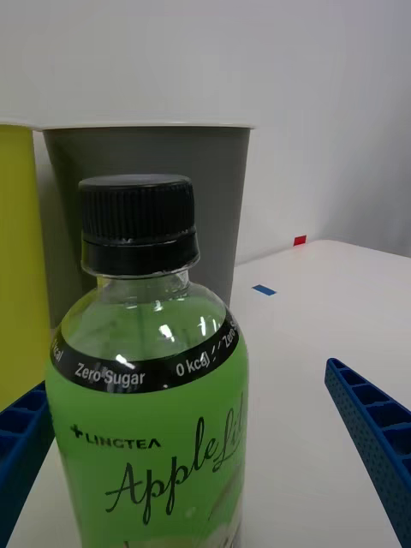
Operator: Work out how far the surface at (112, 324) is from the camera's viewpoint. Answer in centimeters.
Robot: Approx. 8.8cm.
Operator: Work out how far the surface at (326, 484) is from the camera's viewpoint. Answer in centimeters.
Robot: Approx. 22.6cm.
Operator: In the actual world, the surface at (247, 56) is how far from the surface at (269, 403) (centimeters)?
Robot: Approx. 48.5cm.
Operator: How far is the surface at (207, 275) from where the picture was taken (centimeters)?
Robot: Approx. 32.0cm.
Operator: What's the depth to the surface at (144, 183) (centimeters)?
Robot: Approx. 8.1cm.
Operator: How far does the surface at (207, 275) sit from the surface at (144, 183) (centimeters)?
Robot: Approx. 24.1cm.
